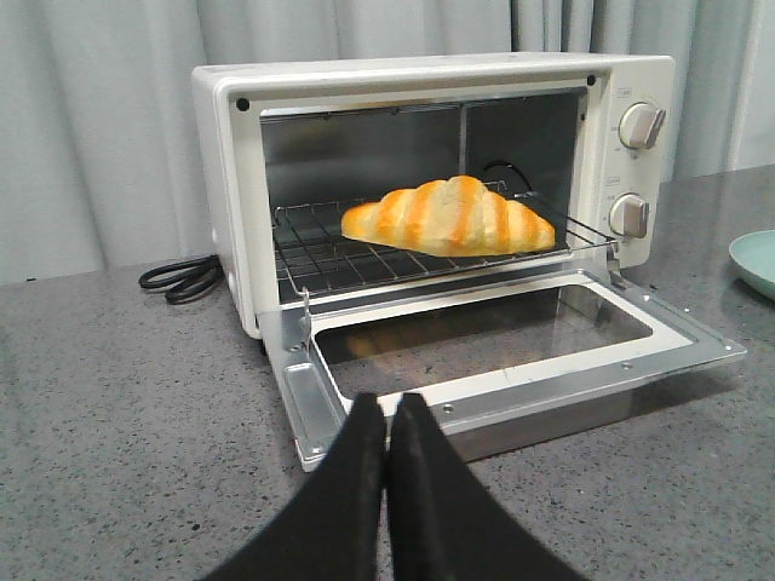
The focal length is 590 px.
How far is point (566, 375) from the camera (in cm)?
35.1
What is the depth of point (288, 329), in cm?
40.4
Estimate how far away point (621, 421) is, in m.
0.363
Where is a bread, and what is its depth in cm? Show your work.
Position in the image: (453, 217)
Opposite edges: (343, 216), (538, 216)
Apparent span = 538 - 343 = 195 px
True span ≈ 14.3 cm
Depth = focal length × true span / apparent span = 590 × 14.3 / 195 = 43.3 cm
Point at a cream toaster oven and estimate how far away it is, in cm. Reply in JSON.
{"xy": [526, 350], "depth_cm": 44.0}
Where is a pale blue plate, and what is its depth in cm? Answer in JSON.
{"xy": [752, 253], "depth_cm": 58.0}
